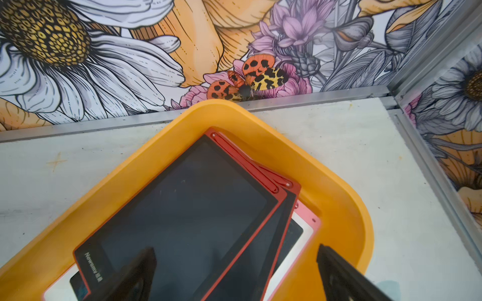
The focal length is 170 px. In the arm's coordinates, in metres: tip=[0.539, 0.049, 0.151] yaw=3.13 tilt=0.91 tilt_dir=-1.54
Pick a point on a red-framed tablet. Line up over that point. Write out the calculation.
Red-framed tablet: pixel (203, 208)
Going straight down, the gripper lands at: (242, 249)
Offset right in the picture ≈ -0.053 m
Offset up in the picture ≈ 0.044 m
Picture right, in the arm's axes = (cos(yaw), sin(yaw)) = (cos(3.13), sin(3.13)) = (-1.000, 0.012)
Picture up, in the arm's axes = (-sin(yaw), cos(yaw)) = (-0.012, -1.000)
Move = offset right · picture right + offset up · picture up = -0.053 · (-1.000, 0.012) + 0.044 · (-0.012, -1.000) = (0.052, -0.045) m
Target = tip + move = (0.539, 0.049) + (0.052, -0.045) = (0.591, 0.004) m
Distance to move = √(0.052² + (-0.045)²) = 0.069 m
Lined up before the move (within 0.02 m)? 0.069 ≥ 0.02, so no
